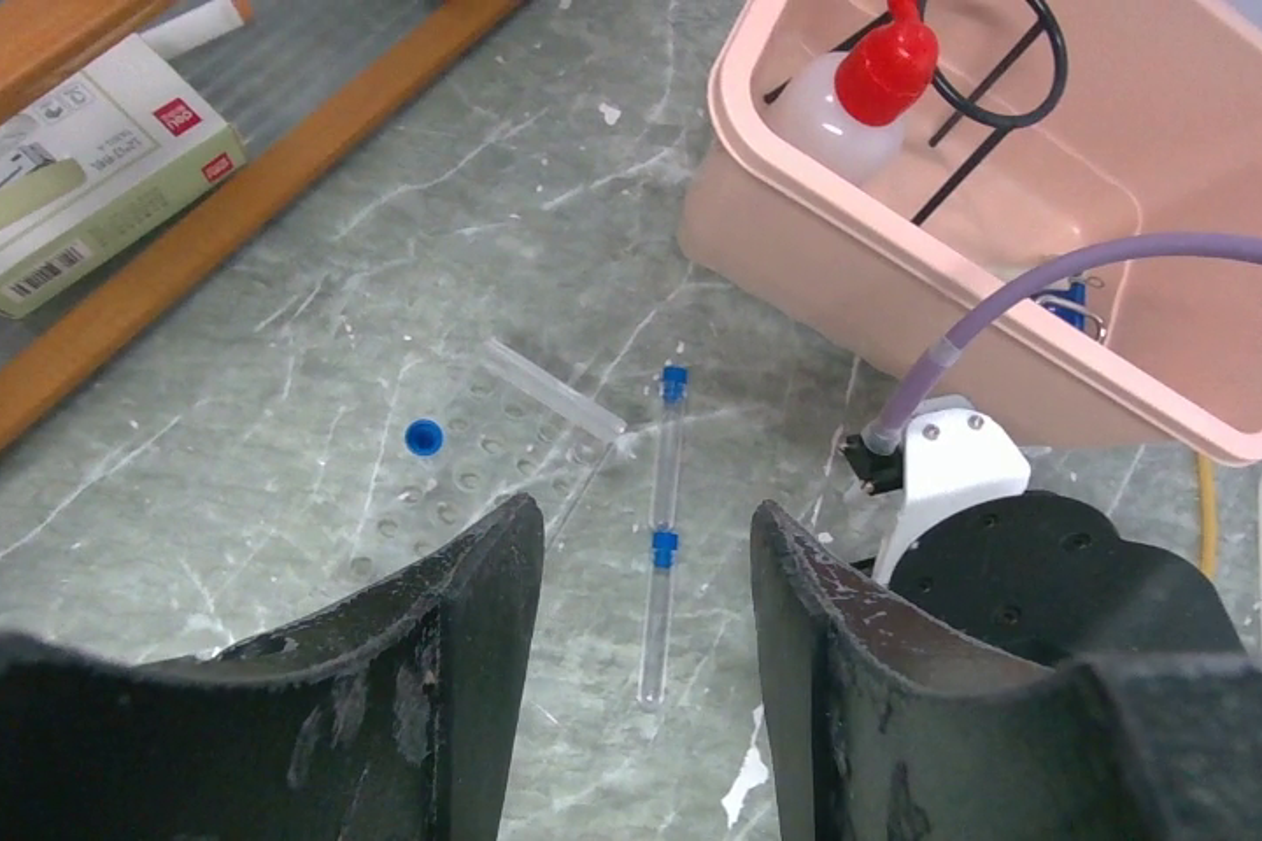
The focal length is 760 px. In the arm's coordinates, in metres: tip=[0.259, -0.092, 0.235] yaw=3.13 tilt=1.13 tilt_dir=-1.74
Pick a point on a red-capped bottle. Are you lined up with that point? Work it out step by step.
Red-capped bottle: pixel (835, 114)
Going straight down, the gripper lands at: (508, 556)
Offset right in the image ~ 0.110 m
Offset up in the image ~ 0.182 m
Image right, in the arm's axes = (cos(yaw), sin(yaw)) = (cos(3.13), sin(3.13)) = (-1.000, 0.012)
Image up, in the arm's axes = (-sin(yaw), cos(yaw)) = (-0.012, -1.000)
Move = offset right * image right + offset up * image up = 0.110 * (-1.000, 0.012) + 0.182 * (-0.012, -1.000) = (-0.112, -0.181) m
Goal = tip + move = (0.259, -0.092) + (-0.112, -0.181) = (0.147, -0.273) m
Length of the move = sqrt((-0.112)**2 + (-0.181)**2) = 0.213 m
Lined up (within 0.02 m)? 0.213 >= 0.02, so no
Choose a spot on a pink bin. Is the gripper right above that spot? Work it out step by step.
Pink bin: pixel (1191, 141)
Going straight down, the gripper lands at: (508, 556)
Offset right in the image ~ 0.349 m
Offset up in the image ~ 0.234 m
Image right, in the arm's axes = (cos(yaw), sin(yaw)) = (cos(3.13), sin(3.13)) = (-1.000, 0.012)
Image up, in the arm's axes = (-sin(yaw), cos(yaw)) = (-0.012, -1.000)
Move = offset right * image right + offset up * image up = 0.349 * (-1.000, 0.012) + 0.234 * (-0.012, -1.000) = (-0.352, -0.230) m
Goal = tip + move = (0.259, -0.092) + (-0.352, -0.230) = (-0.093, -0.322) m
Length of the move = sqrt((-0.352)**2 + (-0.230)**2) = 0.420 m
Lined up (within 0.02 m)? 0.420 >= 0.02, so no
